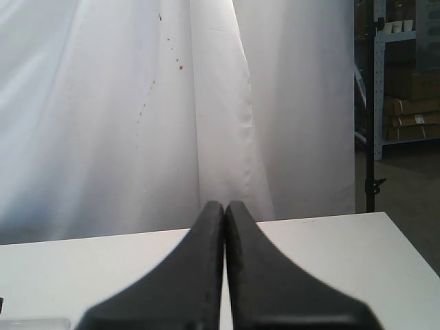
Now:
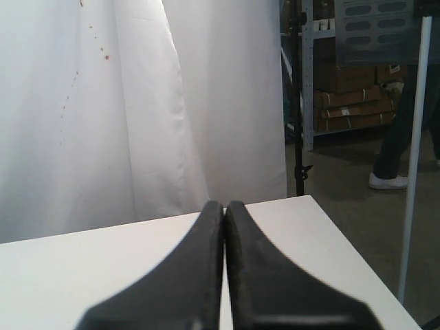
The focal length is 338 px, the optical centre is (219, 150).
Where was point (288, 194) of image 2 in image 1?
[356, 210]
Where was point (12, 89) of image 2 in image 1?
[96, 97]
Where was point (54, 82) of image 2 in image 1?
[133, 90]
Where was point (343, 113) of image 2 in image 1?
[417, 121]
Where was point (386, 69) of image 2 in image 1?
out of view
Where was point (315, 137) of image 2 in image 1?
[384, 146]
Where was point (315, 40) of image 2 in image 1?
[387, 44]
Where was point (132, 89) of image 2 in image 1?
[203, 97]
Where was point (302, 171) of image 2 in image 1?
[374, 185]
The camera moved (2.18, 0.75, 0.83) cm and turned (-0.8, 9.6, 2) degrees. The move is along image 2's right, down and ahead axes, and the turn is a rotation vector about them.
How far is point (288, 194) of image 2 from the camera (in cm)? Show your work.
Match in image 1: (356, 210)
Lens distortion: small
With the camera's turn undone = (356, 210) rotated by (0.8, -9.6, -2) degrees = (295, 199)
Shift in x = 295 - 288 = 7 px, too small to triangulate
Estimated depth ≈ 102.7 cm
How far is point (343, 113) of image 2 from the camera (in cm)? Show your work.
Match in image 1: (417, 121)
Lens distortion: small
With the camera's turn undone = (417, 121) rotated by (0.8, -9.6, -2) degrees = (346, 113)
Shift in x = 346 - 343 = 3 px, too small to triangulate
Estimated depth ≈ 300.0 cm
